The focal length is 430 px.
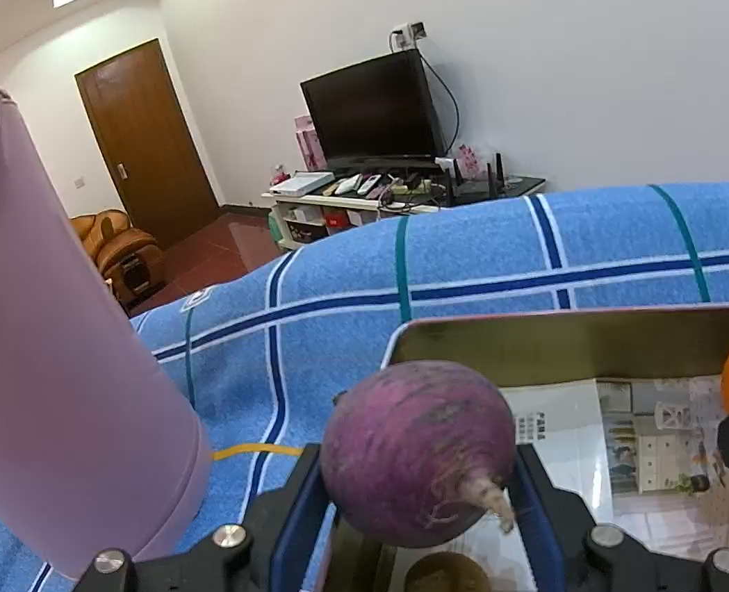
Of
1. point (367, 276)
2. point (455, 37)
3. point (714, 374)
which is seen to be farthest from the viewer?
point (455, 37)

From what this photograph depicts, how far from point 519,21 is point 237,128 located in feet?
8.162

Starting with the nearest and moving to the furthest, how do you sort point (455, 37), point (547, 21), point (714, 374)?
point (714, 374)
point (547, 21)
point (455, 37)

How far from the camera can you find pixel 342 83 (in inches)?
66.43

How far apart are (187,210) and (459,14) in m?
3.371

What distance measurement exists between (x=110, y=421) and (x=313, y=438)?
0.100m

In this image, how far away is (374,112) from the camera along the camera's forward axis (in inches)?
65.11

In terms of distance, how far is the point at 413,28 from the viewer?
1.423 m

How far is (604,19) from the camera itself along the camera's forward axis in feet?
2.960

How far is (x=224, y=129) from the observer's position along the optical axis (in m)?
3.267

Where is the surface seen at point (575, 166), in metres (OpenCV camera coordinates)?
(0.685, -0.455, 1.256)

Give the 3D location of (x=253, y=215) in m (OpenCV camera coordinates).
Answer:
(-1.000, -0.733, 3.683)

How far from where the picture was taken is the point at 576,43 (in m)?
1.018

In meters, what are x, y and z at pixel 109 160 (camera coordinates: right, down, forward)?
(-2.409, -1.324, 3.335)

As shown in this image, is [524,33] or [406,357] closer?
[406,357]

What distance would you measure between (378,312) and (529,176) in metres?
1.405

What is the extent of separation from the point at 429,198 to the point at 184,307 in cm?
121.4

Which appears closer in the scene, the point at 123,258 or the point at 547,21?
the point at 547,21

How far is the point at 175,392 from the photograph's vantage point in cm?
22.1

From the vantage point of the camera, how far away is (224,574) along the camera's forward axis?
2.40 inches

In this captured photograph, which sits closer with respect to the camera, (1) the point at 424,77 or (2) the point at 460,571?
(2) the point at 460,571

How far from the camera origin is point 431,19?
4.466ft

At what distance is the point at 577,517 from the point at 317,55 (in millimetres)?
2301
